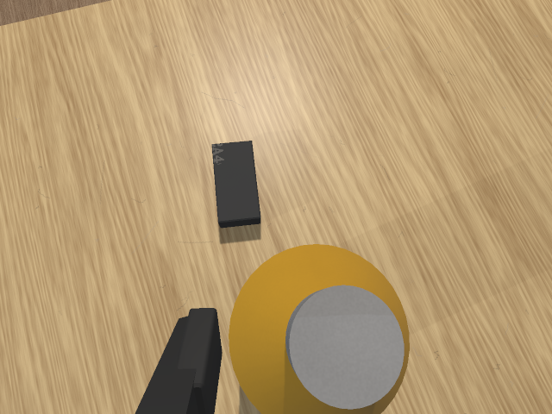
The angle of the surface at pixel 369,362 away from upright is 90 degrees.
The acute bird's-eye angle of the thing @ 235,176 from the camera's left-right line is 83 degrees.
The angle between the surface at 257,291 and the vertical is 37 degrees.
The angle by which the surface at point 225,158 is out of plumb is 90 degrees.
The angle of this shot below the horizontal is 74 degrees.
